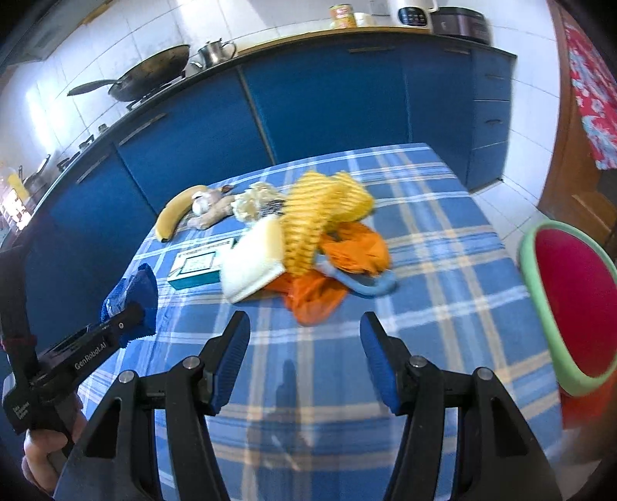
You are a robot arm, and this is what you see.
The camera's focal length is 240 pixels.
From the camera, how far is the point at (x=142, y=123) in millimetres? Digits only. 423
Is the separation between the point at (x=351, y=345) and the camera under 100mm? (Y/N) N
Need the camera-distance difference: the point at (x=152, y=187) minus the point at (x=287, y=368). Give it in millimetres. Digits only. 373
